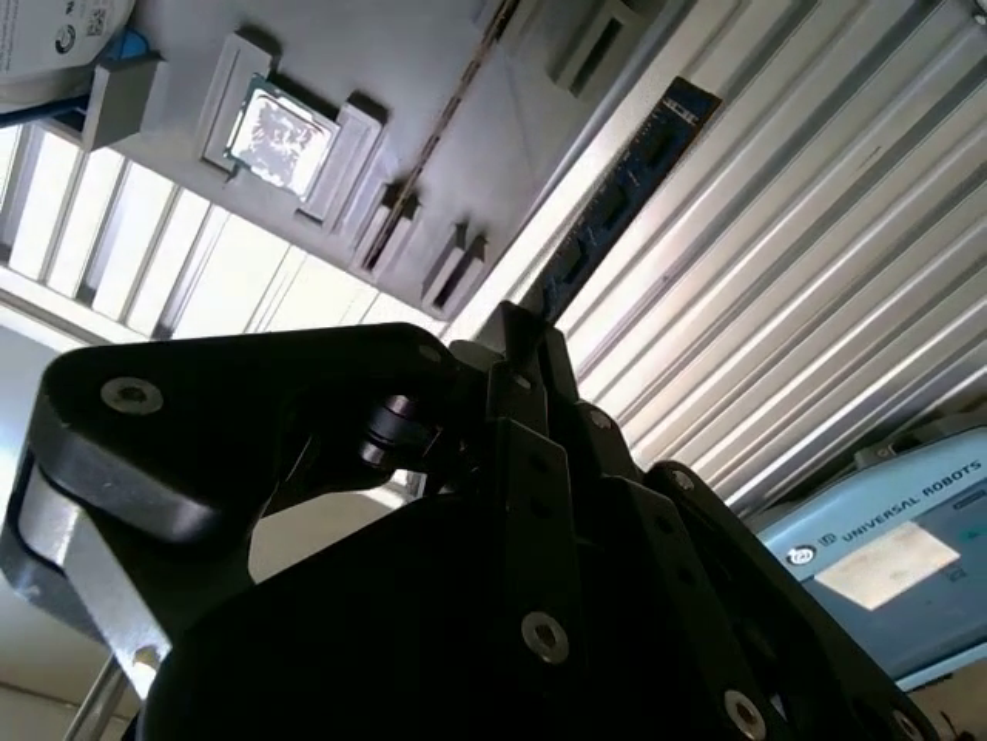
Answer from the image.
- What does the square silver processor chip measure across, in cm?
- About 3.7 cm, judging by the image.
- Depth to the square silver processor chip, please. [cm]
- About 24.7 cm.
